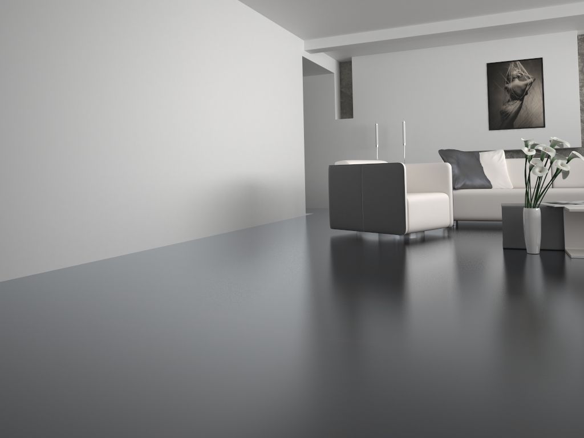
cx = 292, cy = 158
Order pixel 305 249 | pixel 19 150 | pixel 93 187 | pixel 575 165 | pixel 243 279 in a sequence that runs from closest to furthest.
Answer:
1. pixel 243 279
2. pixel 19 150
3. pixel 93 187
4. pixel 305 249
5. pixel 575 165

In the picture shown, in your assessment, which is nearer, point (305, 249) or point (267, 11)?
point (305, 249)

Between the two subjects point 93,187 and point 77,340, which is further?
point 93,187

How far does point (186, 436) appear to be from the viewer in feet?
3.66

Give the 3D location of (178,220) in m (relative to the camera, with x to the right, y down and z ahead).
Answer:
(-0.99, 0.55, 4.41)

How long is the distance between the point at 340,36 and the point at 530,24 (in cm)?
241

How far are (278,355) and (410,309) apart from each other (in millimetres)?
731

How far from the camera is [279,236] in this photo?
4.71m

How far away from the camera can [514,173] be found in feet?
18.3

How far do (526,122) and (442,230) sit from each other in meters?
3.22

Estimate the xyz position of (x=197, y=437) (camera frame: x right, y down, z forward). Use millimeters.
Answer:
(-209, 616, 1112)

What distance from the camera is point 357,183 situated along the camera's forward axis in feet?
15.0

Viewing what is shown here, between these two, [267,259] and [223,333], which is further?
[267,259]

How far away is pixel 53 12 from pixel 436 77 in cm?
587

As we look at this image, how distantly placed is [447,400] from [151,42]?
3634mm

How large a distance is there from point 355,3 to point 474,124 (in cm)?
298

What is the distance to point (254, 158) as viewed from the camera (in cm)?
572

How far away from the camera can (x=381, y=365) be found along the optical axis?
1.50 m

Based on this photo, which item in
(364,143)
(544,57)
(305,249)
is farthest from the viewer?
(364,143)

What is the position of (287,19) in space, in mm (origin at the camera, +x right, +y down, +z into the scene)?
(-60, -1725, 6230)

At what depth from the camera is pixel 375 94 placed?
26.7ft

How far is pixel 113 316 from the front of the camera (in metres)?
2.10

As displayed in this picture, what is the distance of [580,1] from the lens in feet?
19.1
